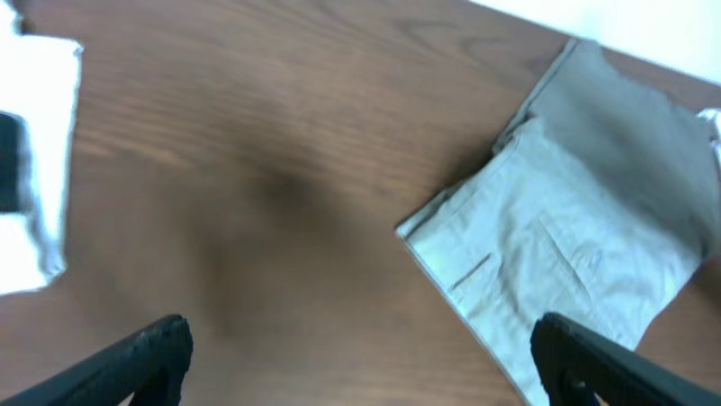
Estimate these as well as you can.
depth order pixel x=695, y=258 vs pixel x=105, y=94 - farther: pixel x=695, y=258
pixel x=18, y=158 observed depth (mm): 248
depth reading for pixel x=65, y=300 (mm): 240
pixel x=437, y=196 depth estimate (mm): 373
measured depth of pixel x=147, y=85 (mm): 320
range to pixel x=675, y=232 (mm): 477
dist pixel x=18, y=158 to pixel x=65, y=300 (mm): 103
